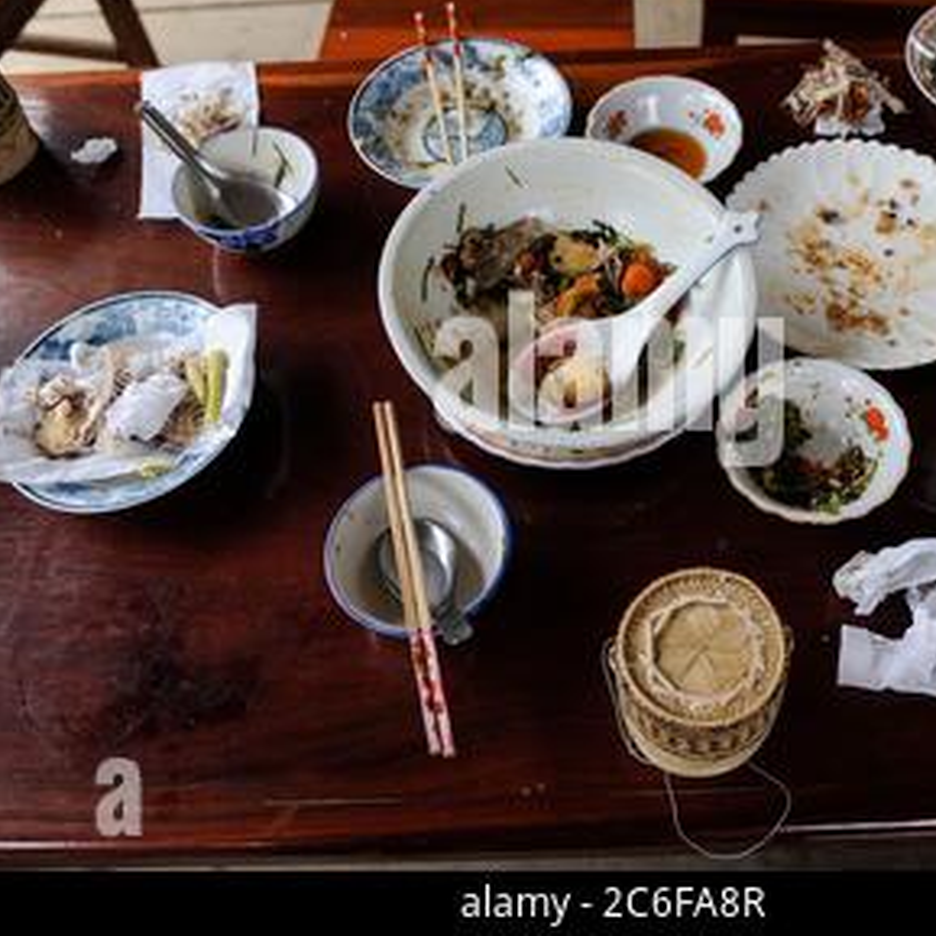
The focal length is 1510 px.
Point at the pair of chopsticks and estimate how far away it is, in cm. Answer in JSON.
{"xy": [412, 591], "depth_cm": 86.1}
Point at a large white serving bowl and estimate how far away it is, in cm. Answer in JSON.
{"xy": [571, 205], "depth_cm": 102.3}
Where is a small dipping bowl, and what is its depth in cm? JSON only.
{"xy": [432, 506], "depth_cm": 93.7}
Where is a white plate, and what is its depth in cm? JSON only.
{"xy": [872, 254], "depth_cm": 108.0}
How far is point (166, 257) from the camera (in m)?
1.069
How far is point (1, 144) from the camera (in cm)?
108.6
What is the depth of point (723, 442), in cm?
96.5
